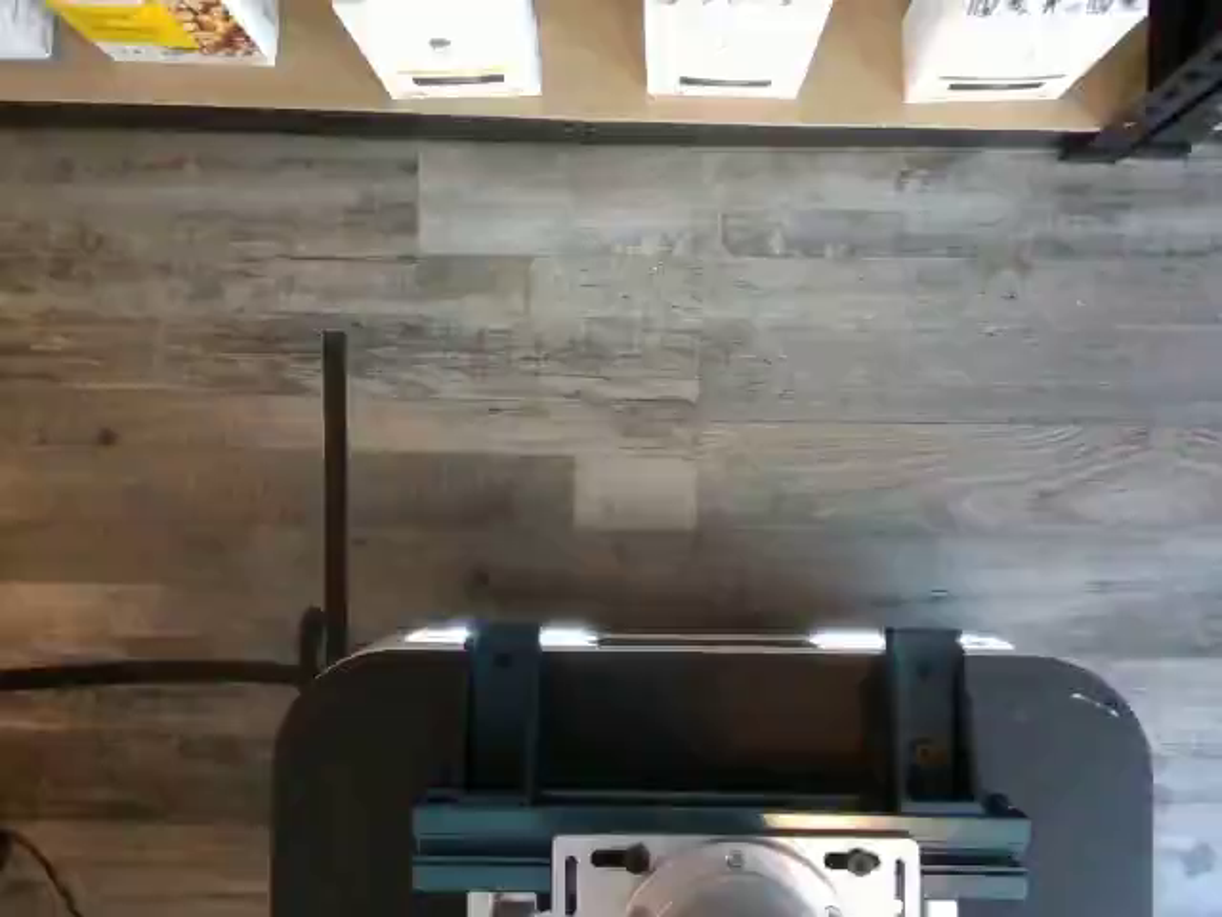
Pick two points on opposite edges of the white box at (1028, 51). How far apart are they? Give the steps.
Real span ~ 15.3 cm
Edge pixels: (904, 51), (1108, 51)
Span in the image = 1108 - 904 = 204 px
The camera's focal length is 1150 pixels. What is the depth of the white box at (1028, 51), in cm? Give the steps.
Distance from the camera = focal length * real span / span in the image = 1150 * 15.3 / 204 = 86.2 cm
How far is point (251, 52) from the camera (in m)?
0.902
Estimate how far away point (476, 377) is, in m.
1.000
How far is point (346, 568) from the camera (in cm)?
100.1
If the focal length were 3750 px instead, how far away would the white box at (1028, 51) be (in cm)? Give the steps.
Distance from the camera = focal length * real span / span in the image = 3750 * 15.3 / 204 = 281.2 cm
